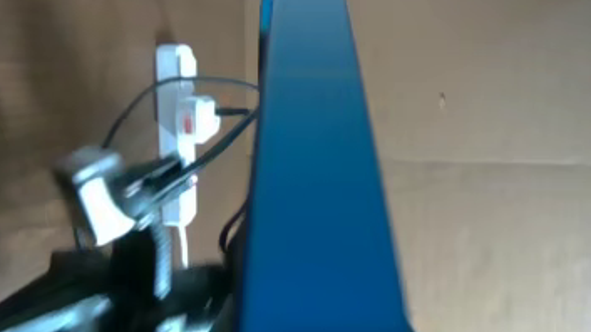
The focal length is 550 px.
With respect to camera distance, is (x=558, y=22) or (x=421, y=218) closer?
(x=558, y=22)

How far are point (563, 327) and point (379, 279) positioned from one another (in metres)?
1.072

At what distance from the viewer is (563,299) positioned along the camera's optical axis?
3.217 feet

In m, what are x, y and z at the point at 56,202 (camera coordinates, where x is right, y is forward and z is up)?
(-0.181, 0.411, -0.027)

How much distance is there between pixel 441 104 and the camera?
0.949 meters

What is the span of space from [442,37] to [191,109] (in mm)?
526

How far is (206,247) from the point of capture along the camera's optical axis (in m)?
0.806

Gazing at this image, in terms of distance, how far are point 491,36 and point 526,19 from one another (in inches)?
2.41

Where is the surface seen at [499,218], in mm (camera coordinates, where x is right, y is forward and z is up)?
(360, 973, -92)

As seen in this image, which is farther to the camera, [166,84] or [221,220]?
[221,220]

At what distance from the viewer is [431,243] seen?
1.006 metres

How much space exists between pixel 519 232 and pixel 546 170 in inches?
4.69

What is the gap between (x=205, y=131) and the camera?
59.9 centimetres

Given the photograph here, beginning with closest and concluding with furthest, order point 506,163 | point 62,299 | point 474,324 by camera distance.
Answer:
point 62,299, point 506,163, point 474,324

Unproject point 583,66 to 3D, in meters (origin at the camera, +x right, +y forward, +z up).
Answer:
(0.476, 0.890, 0.165)

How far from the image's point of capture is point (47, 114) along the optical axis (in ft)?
1.295

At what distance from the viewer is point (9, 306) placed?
0.264m

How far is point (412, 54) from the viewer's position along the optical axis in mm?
940

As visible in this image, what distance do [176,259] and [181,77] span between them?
0.223 meters

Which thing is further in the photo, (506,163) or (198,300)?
(506,163)

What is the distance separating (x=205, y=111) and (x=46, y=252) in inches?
9.52

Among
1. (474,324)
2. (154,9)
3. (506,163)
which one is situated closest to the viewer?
(154,9)

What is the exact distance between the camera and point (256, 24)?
99.1cm
